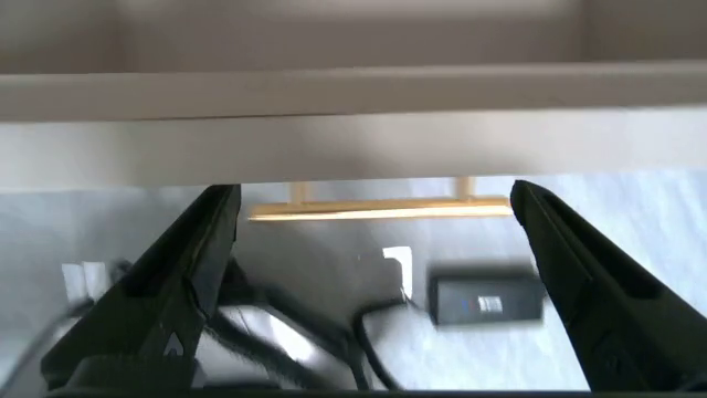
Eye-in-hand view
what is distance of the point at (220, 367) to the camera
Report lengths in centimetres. 44.9 cm
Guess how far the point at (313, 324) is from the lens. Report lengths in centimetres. 48.1 cm
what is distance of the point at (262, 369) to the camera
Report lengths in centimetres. 44.6 cm
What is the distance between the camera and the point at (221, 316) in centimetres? 44.1 cm
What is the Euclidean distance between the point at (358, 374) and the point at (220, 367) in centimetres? 17.6 cm
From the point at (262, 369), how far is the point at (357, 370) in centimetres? 12.4 cm
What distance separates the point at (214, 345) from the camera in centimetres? 43.7 cm
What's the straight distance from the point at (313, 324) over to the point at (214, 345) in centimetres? 12.3 cm
